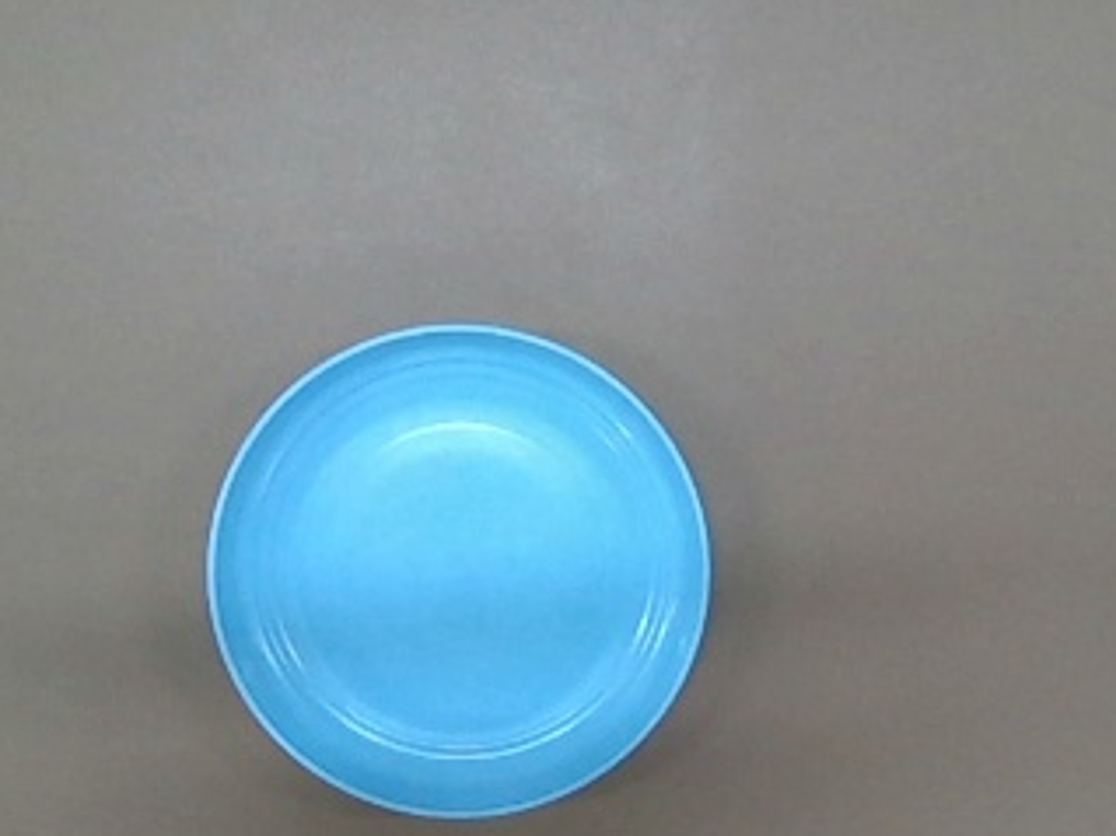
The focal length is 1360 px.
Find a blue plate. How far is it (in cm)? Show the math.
Location: (460, 564)
Opposite edges: (208, 571), (708, 571)
Span in the image = 708 - 208 = 500 px
Physical span ~ 19.7 cm
Depth = focal length * physical span / span in the image = 1360 * 19.7 / 500 = 53.6 cm
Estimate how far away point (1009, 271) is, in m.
0.555
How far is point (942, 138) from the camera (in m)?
0.547
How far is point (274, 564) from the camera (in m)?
0.545
